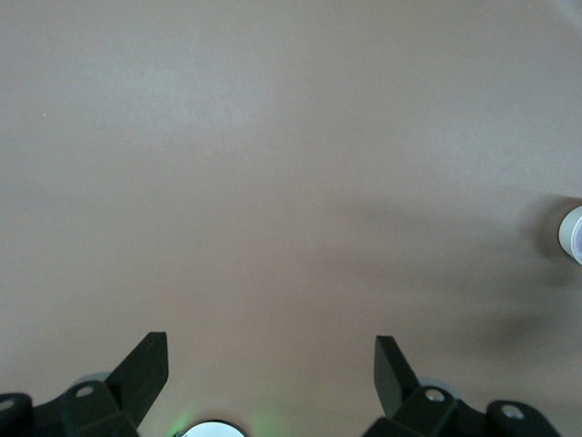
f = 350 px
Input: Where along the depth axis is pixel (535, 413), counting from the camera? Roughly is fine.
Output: 4 in
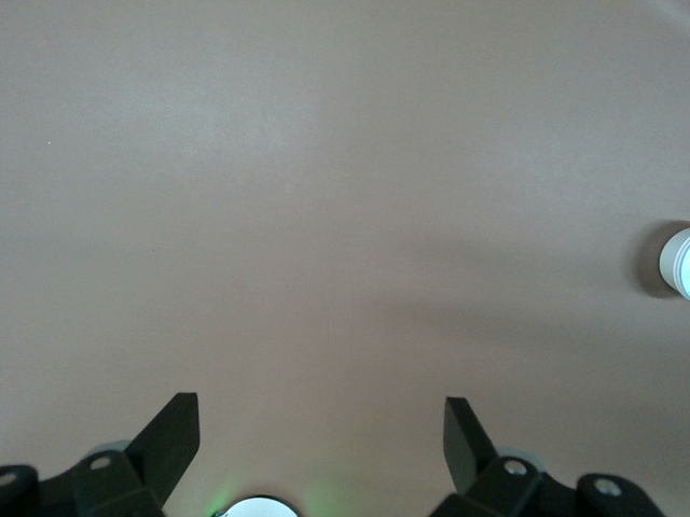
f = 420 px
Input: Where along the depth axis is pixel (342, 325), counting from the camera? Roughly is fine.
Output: 25 in
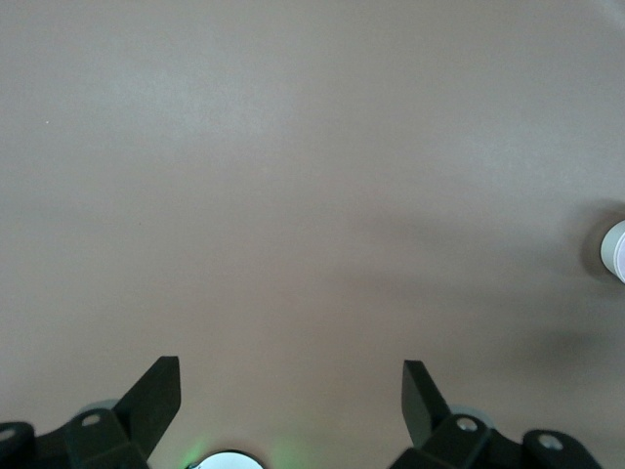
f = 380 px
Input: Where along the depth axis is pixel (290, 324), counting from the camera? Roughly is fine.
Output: 26 in
